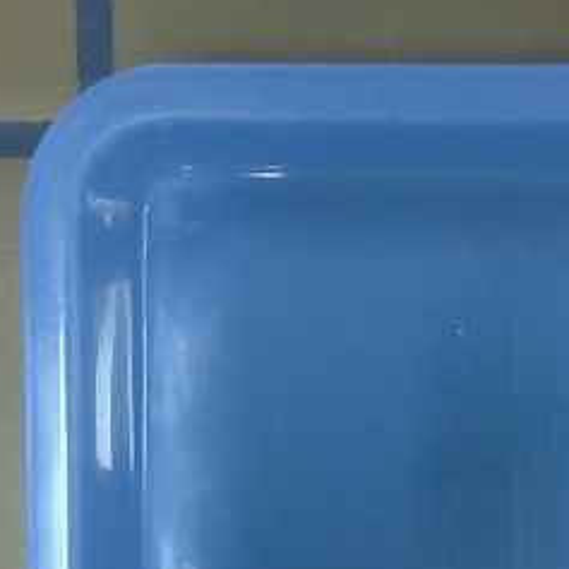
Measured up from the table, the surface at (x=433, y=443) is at 0 centimetres.
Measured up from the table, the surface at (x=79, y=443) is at 3 centimetres.
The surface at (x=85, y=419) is 2 centimetres above the table.
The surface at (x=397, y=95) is 3 centimetres above the table.
